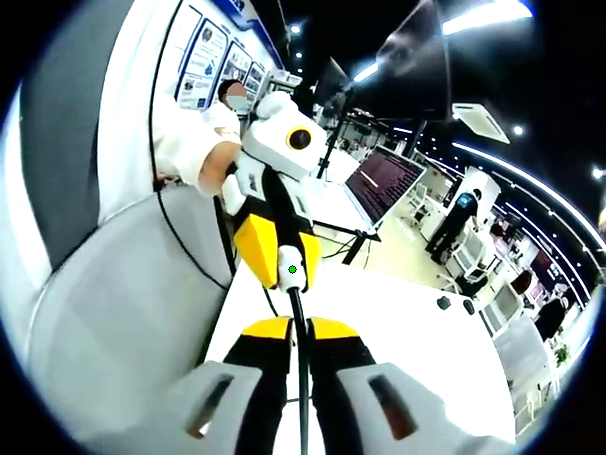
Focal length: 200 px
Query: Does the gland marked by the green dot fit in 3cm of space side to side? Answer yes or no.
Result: yes
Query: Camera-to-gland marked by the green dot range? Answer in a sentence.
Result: The range from the camera to the gland marked by the green dot is 12.8cm.
